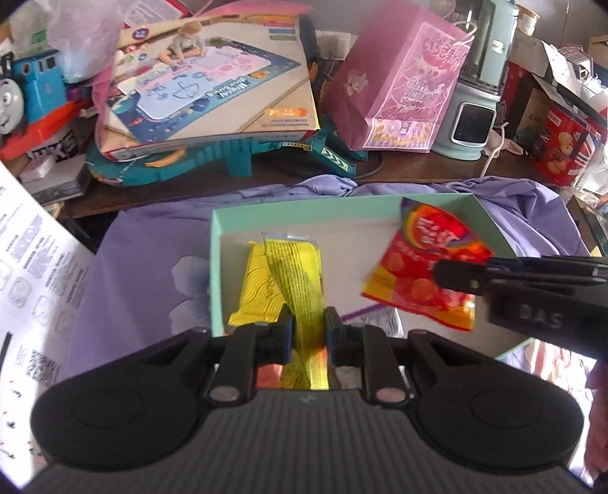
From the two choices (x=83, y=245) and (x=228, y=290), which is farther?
(x=83, y=245)

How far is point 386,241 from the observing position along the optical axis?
0.373m

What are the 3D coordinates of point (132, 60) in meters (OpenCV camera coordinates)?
(-0.264, -0.276, 0.299)

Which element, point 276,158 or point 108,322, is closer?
point 108,322

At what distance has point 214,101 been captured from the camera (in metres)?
0.339

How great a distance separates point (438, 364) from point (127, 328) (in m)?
0.308

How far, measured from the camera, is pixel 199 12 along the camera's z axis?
15.70 inches

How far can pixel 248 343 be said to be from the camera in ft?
0.282

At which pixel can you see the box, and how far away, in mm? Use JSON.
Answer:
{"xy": [494, 232], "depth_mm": 344}

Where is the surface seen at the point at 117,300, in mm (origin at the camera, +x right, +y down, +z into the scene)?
(-226, 68, 278)

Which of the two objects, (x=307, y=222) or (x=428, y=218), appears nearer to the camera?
(x=428, y=218)

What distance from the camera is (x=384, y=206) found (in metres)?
0.366

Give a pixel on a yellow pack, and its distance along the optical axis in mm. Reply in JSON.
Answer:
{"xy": [300, 289], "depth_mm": 151}

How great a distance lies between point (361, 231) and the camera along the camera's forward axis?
14.92 inches

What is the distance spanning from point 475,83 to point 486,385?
58.3cm

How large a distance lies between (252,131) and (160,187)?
0.177 metres

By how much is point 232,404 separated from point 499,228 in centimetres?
40.8

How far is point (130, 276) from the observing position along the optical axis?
303 millimetres

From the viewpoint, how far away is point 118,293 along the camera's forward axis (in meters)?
0.285

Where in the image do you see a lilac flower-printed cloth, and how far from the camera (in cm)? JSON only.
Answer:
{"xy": [144, 274], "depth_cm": 30.7}
